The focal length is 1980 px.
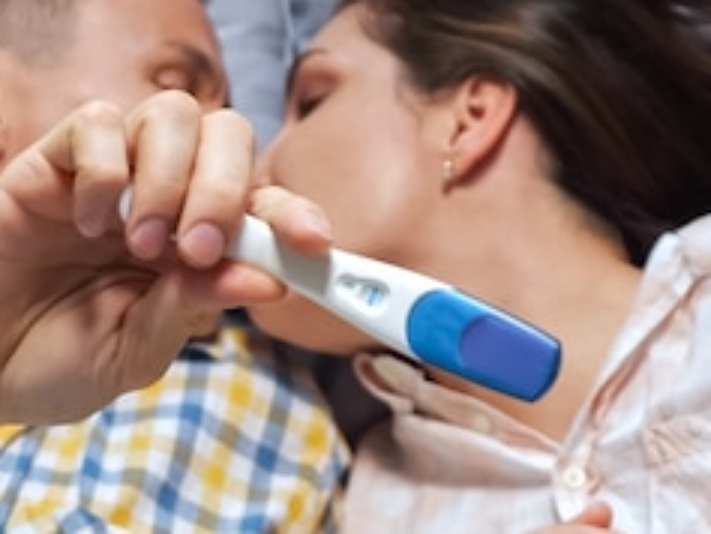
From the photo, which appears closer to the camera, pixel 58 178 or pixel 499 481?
pixel 58 178

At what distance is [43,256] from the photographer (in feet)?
2.79

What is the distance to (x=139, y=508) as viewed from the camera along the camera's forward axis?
1207 mm

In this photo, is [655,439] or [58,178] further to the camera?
[655,439]

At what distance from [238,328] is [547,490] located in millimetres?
274

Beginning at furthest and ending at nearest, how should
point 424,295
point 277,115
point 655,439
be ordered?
point 277,115, point 655,439, point 424,295

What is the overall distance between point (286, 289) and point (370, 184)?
42 centimetres

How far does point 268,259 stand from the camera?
80 cm

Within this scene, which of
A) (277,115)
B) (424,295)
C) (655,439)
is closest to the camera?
(424,295)

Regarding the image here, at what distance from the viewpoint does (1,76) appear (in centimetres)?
131

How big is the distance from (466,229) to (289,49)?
38 centimetres

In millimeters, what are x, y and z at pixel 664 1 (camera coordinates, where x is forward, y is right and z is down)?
(1426, 219, -189)

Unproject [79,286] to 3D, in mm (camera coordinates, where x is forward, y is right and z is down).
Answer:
(881, -123, 9)

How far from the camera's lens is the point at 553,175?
129cm

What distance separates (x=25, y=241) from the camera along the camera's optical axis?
84cm

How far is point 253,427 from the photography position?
1.28 meters

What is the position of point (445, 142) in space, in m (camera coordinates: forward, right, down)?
(1.28, 0.06, -0.08)

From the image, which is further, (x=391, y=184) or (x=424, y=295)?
(x=391, y=184)

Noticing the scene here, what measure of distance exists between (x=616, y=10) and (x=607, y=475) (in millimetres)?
365

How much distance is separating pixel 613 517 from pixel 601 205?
0.84ft

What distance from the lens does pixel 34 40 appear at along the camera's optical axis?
132 cm

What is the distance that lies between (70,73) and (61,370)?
0.47 meters

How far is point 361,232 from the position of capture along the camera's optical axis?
4.02ft
